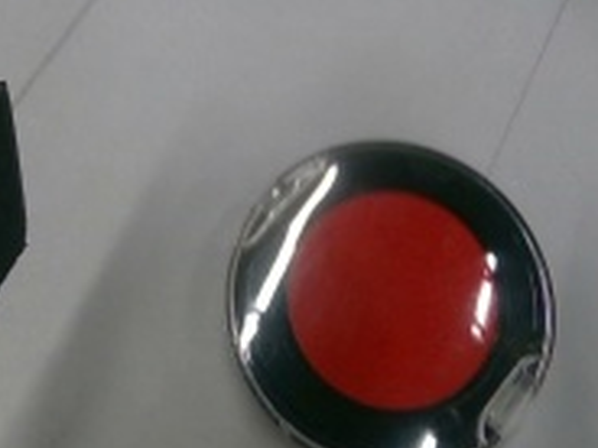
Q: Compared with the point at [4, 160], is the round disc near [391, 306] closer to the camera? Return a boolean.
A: false
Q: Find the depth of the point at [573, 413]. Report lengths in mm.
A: 142 mm
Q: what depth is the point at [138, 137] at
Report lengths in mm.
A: 143 mm
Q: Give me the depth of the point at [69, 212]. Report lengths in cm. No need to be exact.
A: 14 cm
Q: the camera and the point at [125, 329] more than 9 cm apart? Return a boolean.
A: true
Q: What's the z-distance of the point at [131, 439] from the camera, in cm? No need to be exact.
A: 13 cm
